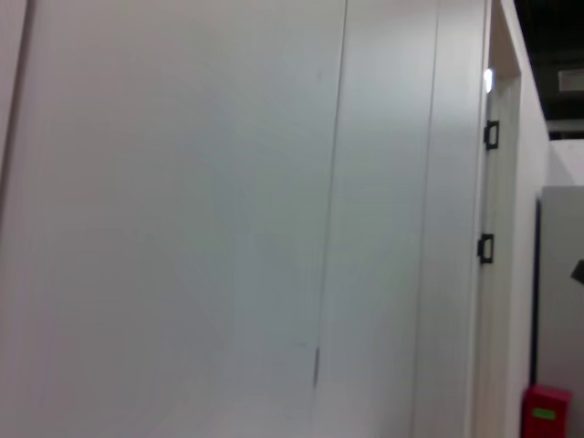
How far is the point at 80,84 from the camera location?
1.045 feet

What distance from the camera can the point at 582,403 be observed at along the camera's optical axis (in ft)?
5.010

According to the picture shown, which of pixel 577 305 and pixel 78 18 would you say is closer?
pixel 78 18

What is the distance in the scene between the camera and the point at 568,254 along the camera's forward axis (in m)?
1.604

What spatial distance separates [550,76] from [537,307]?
78.72 inches

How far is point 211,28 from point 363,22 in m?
0.262

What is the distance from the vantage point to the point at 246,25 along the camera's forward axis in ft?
1.457

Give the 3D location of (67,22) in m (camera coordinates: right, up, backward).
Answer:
(-0.120, 0.110, -0.310)

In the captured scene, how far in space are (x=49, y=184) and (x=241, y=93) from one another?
184 mm

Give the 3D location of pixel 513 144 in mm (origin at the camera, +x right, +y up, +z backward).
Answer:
(532, 180, -1312)

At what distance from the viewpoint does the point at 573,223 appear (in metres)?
1.614

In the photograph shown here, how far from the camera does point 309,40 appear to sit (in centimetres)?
52.4

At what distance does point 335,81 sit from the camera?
1.867ft

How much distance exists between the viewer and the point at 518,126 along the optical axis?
1317 millimetres

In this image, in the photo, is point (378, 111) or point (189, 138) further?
point (378, 111)

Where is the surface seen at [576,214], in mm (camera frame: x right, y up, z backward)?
(834, 19, -1615)

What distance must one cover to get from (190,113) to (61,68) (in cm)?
10.3

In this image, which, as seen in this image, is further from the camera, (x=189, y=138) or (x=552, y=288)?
(x=552, y=288)

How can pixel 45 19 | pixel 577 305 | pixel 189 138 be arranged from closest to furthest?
pixel 45 19, pixel 189 138, pixel 577 305

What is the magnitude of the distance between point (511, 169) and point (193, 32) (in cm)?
108.9

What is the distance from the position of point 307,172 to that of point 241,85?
12.4 centimetres

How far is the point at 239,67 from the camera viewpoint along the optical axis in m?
0.439

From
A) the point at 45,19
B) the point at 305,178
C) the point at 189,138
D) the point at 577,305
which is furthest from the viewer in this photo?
the point at 577,305
